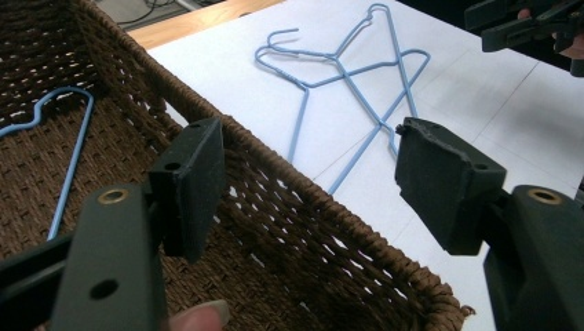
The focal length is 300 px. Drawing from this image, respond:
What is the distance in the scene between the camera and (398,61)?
0.441m

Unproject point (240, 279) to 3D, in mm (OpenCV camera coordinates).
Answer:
(-39, 85, 224)

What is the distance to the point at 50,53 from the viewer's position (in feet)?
0.940

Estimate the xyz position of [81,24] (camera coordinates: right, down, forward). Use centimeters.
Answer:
(-19.4, -13.1, 27.4)

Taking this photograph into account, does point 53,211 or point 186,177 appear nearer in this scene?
point 186,177

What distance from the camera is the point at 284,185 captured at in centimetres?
15.9

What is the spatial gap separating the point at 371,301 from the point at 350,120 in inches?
9.39

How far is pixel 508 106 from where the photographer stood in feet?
1.302

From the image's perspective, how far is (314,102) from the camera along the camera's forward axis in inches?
14.45

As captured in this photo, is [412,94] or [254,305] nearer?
[254,305]

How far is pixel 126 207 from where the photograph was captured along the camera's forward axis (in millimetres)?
70

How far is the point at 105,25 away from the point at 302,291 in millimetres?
250

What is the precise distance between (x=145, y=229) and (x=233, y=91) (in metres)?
0.323

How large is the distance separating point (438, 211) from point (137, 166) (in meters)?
0.267

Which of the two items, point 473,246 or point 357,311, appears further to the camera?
point 357,311

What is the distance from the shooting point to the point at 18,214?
23.9 centimetres

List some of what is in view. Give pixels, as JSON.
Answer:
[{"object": "crossed hangers", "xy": [345, 76]}]

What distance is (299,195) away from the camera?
152 millimetres
